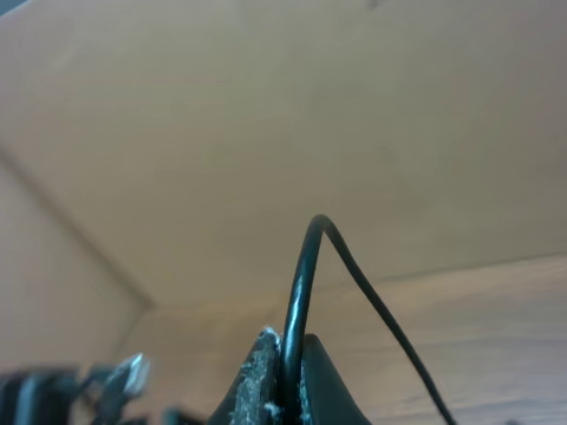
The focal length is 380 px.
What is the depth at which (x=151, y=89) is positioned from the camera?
67.1 centimetres

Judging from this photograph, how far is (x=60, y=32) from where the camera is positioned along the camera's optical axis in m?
0.65

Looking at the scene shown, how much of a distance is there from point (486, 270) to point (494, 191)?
176mm

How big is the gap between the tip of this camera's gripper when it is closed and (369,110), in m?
0.55

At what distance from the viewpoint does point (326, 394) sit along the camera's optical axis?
0.06 metres

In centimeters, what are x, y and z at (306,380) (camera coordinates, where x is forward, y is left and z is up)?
(6.9, -0.4, -3.0)

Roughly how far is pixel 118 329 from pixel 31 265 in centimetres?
30.7

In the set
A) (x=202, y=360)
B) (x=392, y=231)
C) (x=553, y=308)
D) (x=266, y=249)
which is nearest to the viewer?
(x=553, y=308)

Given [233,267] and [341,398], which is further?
[233,267]

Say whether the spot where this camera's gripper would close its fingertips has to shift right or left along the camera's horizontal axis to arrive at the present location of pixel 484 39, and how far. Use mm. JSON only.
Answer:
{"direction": "right", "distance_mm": 258}

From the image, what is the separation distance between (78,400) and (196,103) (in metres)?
0.47

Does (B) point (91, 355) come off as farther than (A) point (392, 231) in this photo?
Yes

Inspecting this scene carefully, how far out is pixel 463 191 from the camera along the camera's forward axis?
2.077 ft

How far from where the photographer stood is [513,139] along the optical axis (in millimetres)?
555

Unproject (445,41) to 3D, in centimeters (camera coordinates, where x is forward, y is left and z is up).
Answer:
(49.7, -21.6, 22.7)

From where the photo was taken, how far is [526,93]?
20.05 inches

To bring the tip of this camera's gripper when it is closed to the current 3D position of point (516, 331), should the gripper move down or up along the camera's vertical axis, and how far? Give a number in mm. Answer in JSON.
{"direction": "down", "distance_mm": 157}

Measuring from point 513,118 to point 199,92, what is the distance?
1.609ft

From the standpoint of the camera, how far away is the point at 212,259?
3.062 feet

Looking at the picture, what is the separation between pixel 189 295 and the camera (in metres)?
1.07

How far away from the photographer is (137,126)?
73.2 centimetres

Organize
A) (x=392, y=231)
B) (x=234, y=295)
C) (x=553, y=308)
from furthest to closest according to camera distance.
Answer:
(x=234, y=295)
(x=392, y=231)
(x=553, y=308)

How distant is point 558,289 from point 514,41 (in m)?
0.41

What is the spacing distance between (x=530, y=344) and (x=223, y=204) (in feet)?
1.96

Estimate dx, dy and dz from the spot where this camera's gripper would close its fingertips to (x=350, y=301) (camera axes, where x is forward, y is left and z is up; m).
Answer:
(0.731, -0.142, -0.159)

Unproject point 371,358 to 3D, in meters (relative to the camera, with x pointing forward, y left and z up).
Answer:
(0.697, -0.162, -0.268)

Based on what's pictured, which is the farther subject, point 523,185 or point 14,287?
point 14,287
